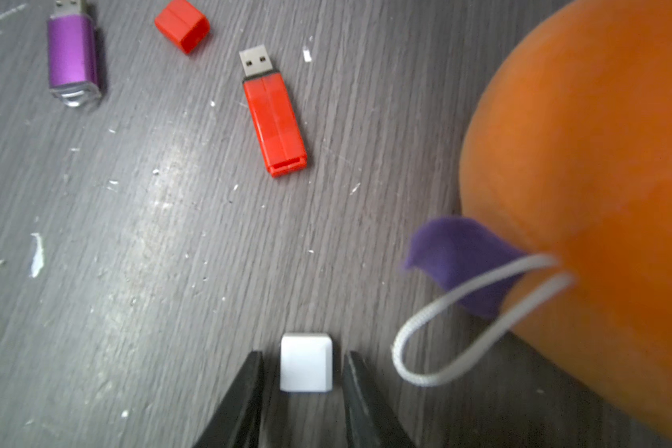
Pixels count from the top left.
Q1. Should a gripper that must stay clear of the purple usb drive at (74,81) avoid moving right from the red usb drive at (279,134), as seen by the camera?
A1. No

Q2. If the red usb drive at (279,134) and the purple usb drive at (74,81) were both pushed rightward across the camera's view, which of the purple usb drive at (74,81) or the red usb drive at (279,134) would be in the lead?
A2. The red usb drive

